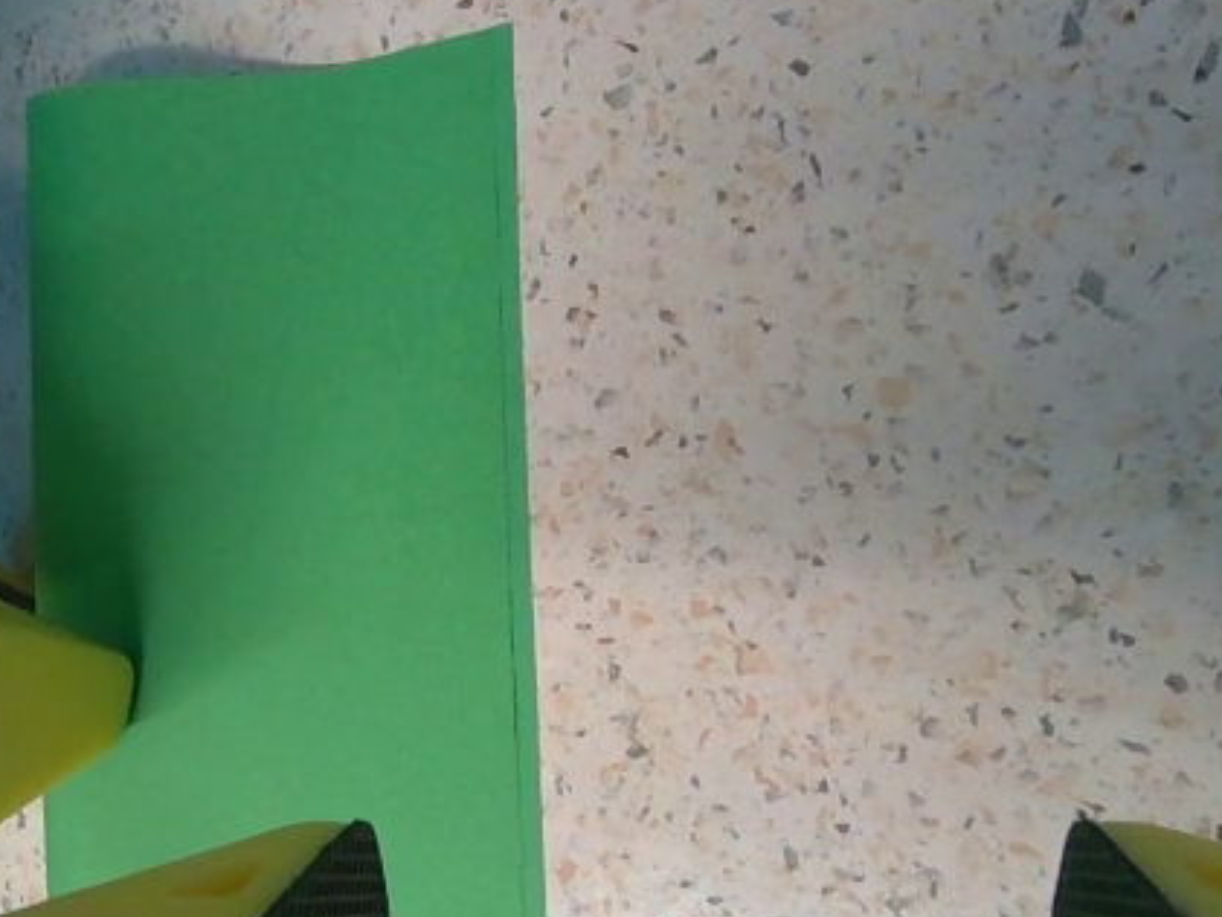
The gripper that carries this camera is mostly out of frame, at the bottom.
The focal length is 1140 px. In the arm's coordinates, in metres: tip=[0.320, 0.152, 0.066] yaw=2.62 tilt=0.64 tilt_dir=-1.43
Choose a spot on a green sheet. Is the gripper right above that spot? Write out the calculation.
Green sheet: pixel (283, 387)
Spot straight below the gripper: (907, 742)
Error right in the image ≈ -0.103 m
Error up in the image ≈ 0.049 m
Image right, in the arm's axes = (cos(yaw), sin(yaw)) = (cos(2.62), sin(2.62)) = (-0.867, 0.498)
Image up, in the arm's axes = (-sin(yaw), cos(yaw)) = (-0.498, -0.867)
Move = error right · image right + error up · image up = -0.103 · (-0.867, 0.498) + 0.049 · (-0.498, -0.867) = (0.065, -0.094) m
Target = tip + move = (0.320, 0.152) + (0.065, -0.094) = (0.385, 0.058) m
Length of the move = √(0.065² + (-0.094)²) = 0.114 m
Lined up (within 0.02 m)? 0.114 ≥ 0.02, so no
